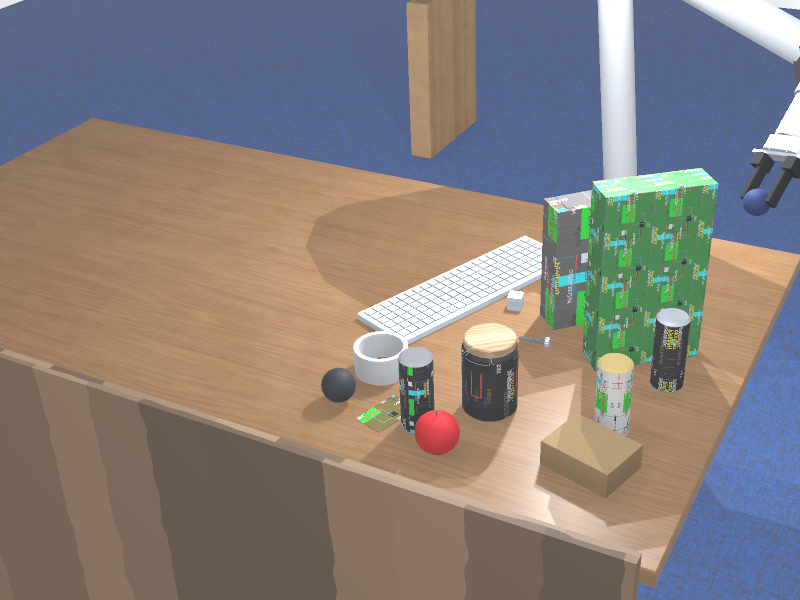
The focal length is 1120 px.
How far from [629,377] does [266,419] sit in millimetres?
576

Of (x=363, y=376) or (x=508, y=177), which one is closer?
(x=363, y=376)

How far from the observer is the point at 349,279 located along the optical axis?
2.169m

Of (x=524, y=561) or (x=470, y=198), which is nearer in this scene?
(x=524, y=561)

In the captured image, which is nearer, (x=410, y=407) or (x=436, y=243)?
(x=410, y=407)

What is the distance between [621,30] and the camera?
2.050 metres

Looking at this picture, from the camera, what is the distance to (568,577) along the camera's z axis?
1.346 m

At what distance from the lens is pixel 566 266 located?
1.927 m

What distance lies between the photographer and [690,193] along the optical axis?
1735mm

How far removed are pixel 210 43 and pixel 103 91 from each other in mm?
749

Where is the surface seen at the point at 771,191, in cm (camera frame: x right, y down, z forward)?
(57.4, -16.8, 173.1)

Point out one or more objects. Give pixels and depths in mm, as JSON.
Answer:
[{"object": "cube", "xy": [515, 300], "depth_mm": 2036}]

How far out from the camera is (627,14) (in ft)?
6.707

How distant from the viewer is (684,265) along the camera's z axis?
5.914 ft

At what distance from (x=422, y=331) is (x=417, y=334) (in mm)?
12

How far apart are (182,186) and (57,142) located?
1.508 feet

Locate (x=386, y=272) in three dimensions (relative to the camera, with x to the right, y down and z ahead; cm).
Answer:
(-2.6, -5.4, 218.7)

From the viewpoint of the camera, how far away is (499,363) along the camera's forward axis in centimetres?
170.6
